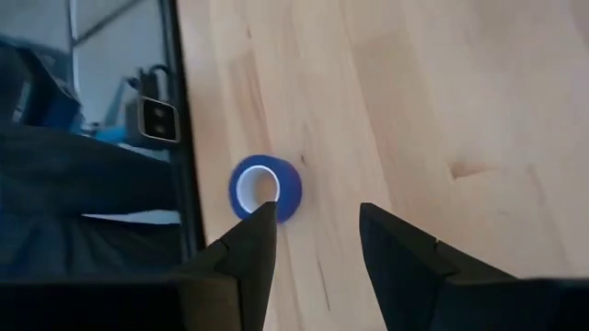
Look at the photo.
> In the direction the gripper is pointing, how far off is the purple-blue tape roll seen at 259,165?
About 146 mm
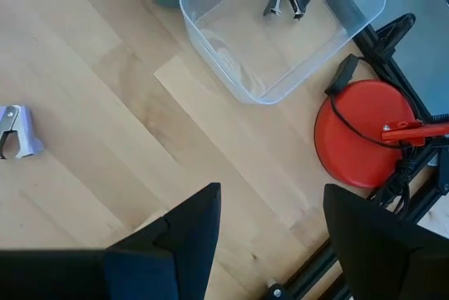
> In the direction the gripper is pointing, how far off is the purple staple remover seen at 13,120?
About 166 mm
